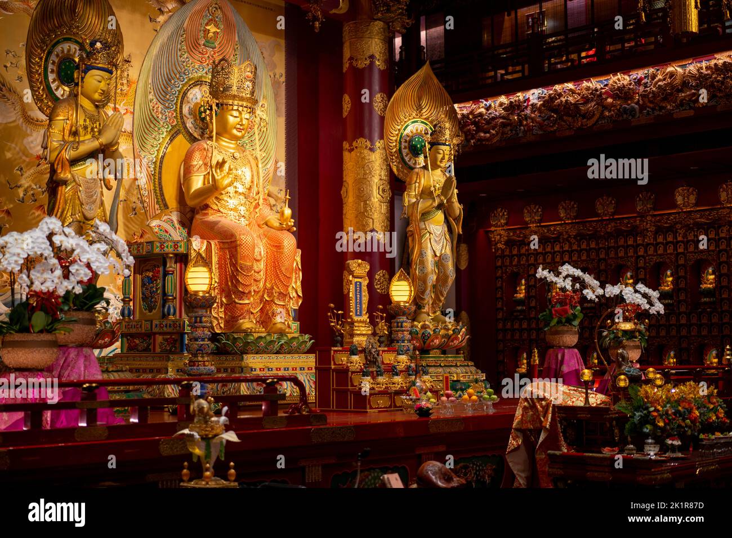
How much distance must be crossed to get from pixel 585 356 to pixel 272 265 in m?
3.97

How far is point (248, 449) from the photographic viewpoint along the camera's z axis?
14.8 feet

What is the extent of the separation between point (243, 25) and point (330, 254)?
230 cm

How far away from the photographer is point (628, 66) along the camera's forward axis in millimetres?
9016

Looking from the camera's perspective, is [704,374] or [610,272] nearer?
[704,374]

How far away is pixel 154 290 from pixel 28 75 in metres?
1.86

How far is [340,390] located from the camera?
7.19m

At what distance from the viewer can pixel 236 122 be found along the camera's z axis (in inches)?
314

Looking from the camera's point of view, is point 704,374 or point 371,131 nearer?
point 704,374

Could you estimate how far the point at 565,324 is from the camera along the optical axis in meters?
6.60

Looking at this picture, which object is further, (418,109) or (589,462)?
(418,109)

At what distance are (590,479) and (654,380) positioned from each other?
141 centimetres

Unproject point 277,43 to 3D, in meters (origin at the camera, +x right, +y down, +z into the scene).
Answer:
(-0.84, -2.16, 9.46)

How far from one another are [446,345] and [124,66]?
343 cm

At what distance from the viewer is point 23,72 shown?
7.49m

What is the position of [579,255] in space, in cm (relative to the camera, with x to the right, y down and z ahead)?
(222, -14, 1032)

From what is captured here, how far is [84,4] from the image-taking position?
7.17 m

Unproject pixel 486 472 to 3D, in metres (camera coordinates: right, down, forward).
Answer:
(0.73, 1.24, 6.02)

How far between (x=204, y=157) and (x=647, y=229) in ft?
14.8

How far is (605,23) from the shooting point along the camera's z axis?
9508 mm

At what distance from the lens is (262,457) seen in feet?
15.1

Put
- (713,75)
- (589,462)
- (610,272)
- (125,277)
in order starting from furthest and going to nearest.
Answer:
(610,272) → (713,75) → (125,277) → (589,462)

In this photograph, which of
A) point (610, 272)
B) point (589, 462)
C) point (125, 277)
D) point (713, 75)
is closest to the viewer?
point (589, 462)
